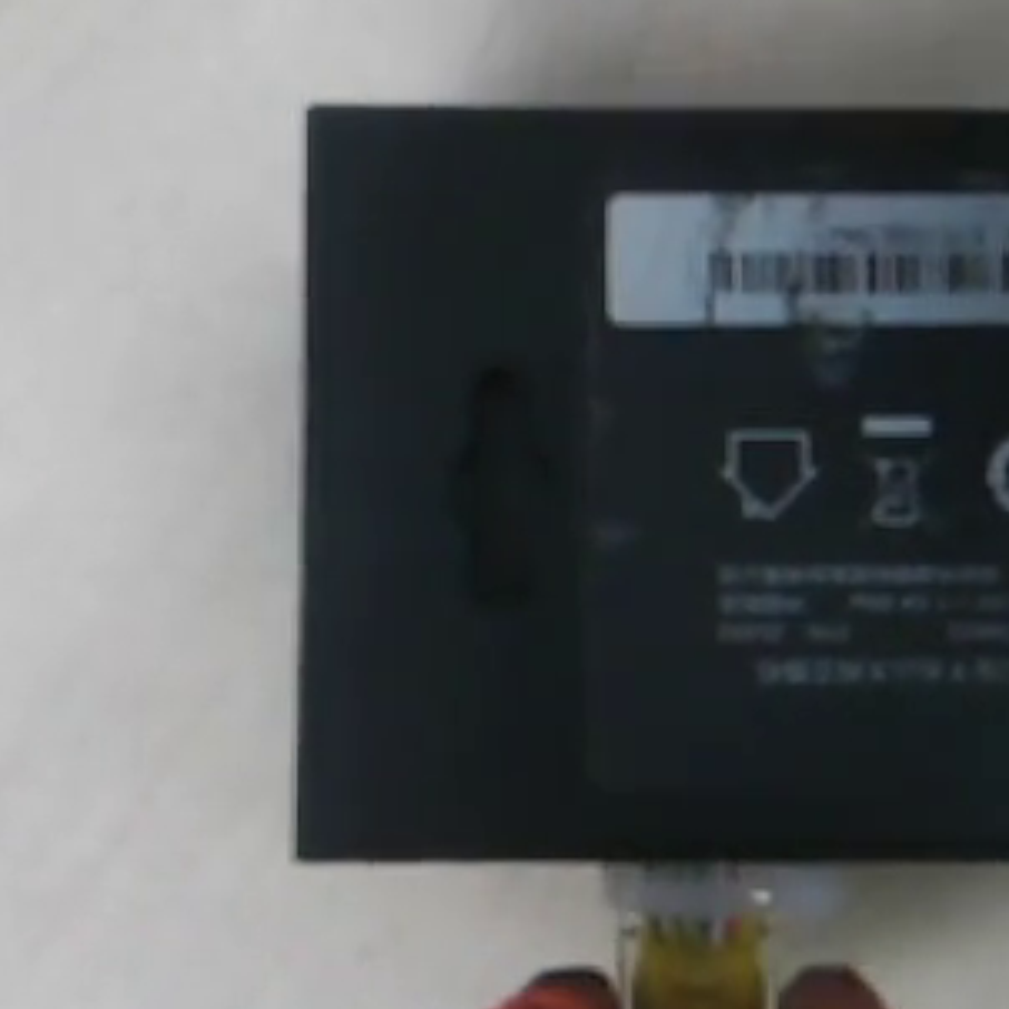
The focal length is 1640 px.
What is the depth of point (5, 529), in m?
0.14
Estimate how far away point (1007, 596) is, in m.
0.11
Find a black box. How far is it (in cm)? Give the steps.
Pixel: (810, 482)
Edges: (905, 858), (909, 116)
Apparent span = √((909 − 905)² + (858 − 116)²) = 742 px
True span ≈ 5.0 cm
Depth = focal length × true span ÷ apparent span = 1640 × 5.0 ÷ 742 = 11.1 cm
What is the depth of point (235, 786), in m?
0.14
